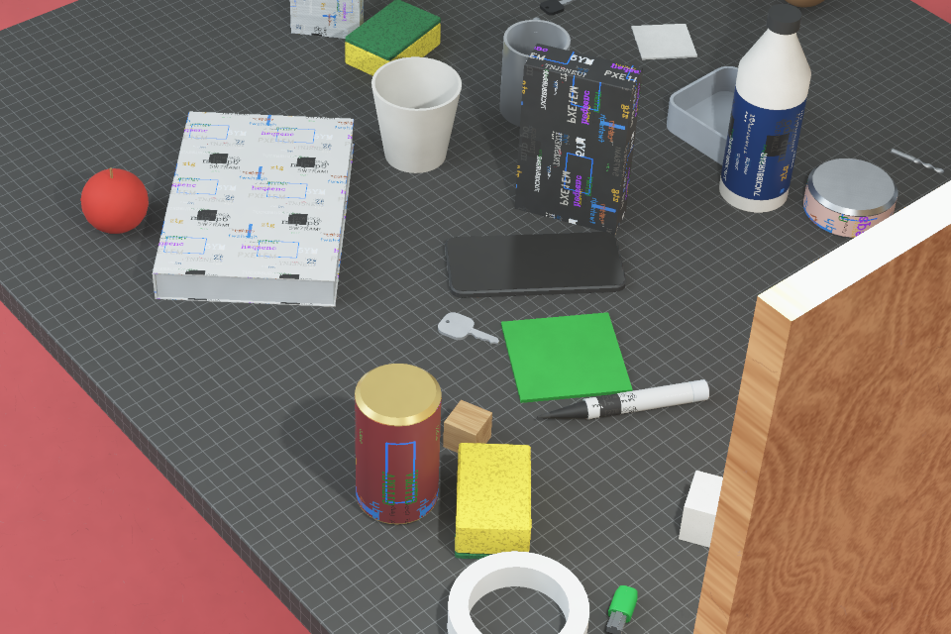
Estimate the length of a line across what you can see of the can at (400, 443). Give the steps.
Actual size ≈ 6.4 cm
Edge pixels: (356, 443), (439, 443)
Apparent size = 439 − 356 = 83 px
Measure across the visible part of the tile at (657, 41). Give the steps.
Actual size ≈ 5.8 cm
Edge pixels: (637, 42), (690, 40)
Apparent size = √((690 − 637)² + (42 − 40)²) = 53 px
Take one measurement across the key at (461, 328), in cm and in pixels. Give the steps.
Actual size ≈ 5.7 cm
Edge pixels: (441, 320), (498, 342)
Apparent size = √((498 − 441)² + (342 − 320)²) = 61 px
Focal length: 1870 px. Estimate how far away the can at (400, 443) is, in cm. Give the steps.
Depth = focal length × actual size ÷ apparent size = 1870 × 6.4 ÷ 83 = 144.2 cm
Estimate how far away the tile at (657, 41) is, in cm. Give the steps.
Depth = focal length × actual size ÷ apparent size = 1870 × 5.8 ÷ 53 = 204.6 cm
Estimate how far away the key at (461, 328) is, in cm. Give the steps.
Depth = focal length × actual size ÷ apparent size = 1870 × 5.7 ÷ 61 = 174.7 cm
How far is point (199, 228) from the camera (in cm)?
168.7
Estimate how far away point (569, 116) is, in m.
1.676
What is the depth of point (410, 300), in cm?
167.3
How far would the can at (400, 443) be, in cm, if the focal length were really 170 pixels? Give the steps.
Depth = focal length × actual size ÷ apparent size = 170 × 6.4 ÷ 83 = 13.1 cm
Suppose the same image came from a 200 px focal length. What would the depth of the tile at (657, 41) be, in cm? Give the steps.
Depth = focal length × actual size ÷ apparent size = 200 × 5.8 ÷ 53 = 21.9 cm
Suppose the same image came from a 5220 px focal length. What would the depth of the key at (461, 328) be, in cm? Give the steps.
Depth = focal length × actual size ÷ apparent size = 5220 × 5.7 ÷ 61 = 487.8 cm
